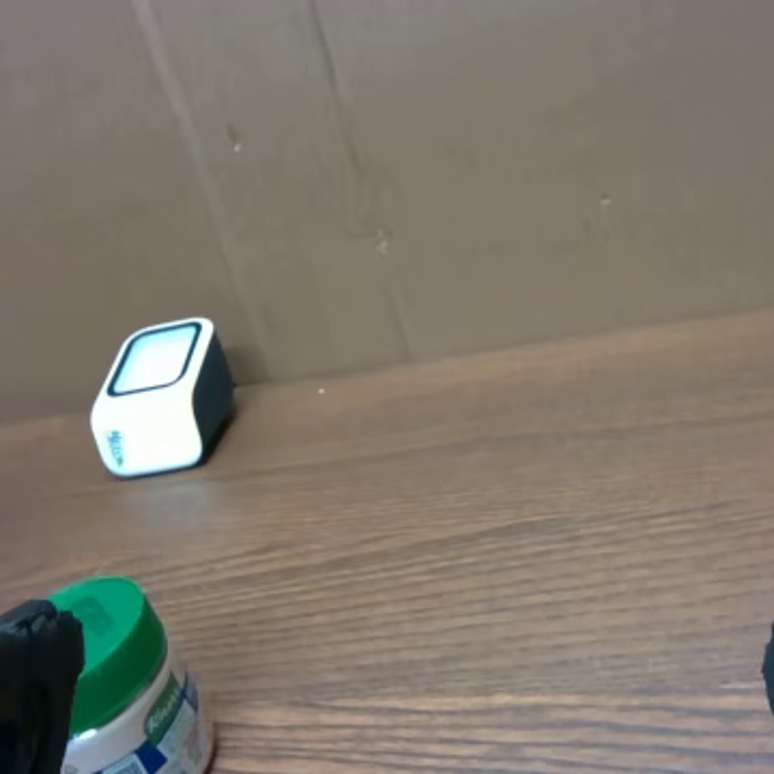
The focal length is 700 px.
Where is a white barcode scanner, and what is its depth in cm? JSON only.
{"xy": [164, 405], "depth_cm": 55.0}
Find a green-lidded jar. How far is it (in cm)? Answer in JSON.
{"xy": [138, 723], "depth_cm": 26.4}
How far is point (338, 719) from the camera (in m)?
0.313
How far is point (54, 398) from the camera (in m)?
0.763
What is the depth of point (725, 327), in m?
0.572
